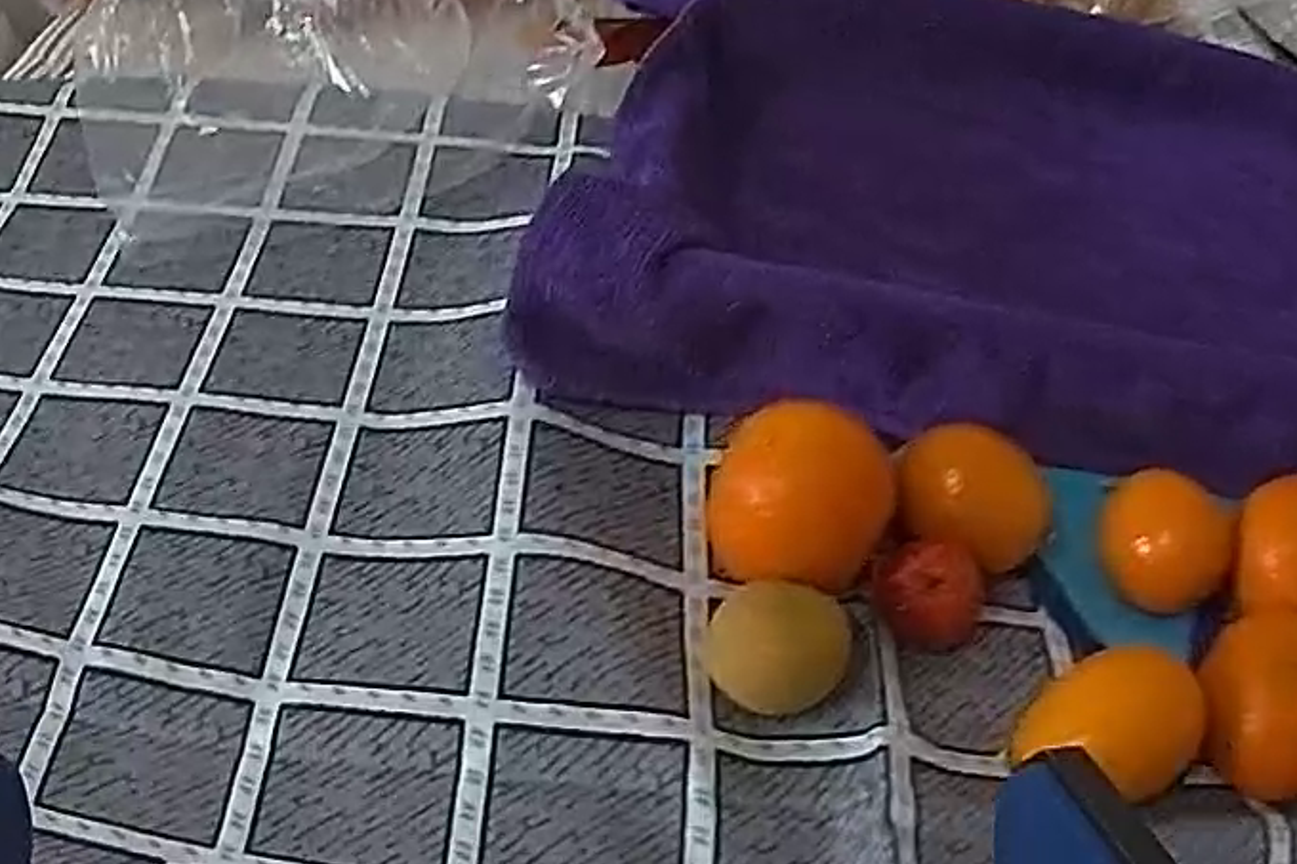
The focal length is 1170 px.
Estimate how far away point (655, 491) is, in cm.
26.9
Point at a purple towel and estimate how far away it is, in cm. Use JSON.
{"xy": [1122, 246], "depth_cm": 33.4}
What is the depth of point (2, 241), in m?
0.332
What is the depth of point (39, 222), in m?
0.337
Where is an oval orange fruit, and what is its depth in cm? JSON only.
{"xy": [803, 479], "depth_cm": 22.6}
